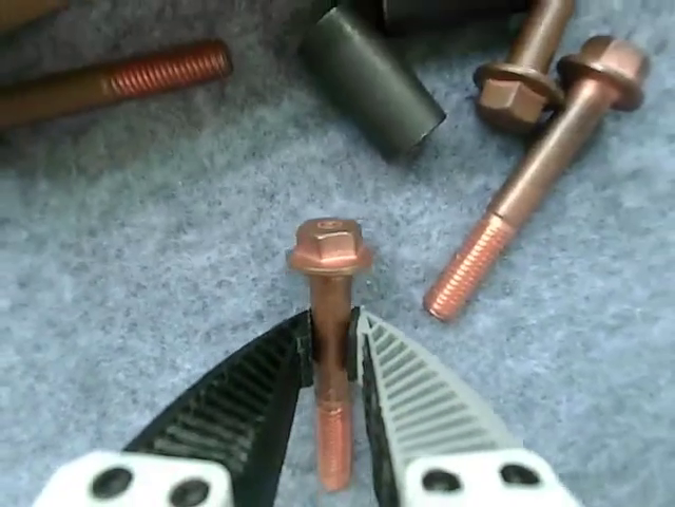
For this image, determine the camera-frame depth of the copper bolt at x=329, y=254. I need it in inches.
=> 4.0
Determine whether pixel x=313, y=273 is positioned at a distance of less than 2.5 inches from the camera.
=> no
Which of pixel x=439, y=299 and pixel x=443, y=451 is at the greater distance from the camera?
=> pixel x=439, y=299
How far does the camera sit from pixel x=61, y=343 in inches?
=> 5.0
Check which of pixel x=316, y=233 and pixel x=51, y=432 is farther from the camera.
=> pixel x=51, y=432
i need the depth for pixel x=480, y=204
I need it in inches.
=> 4.6
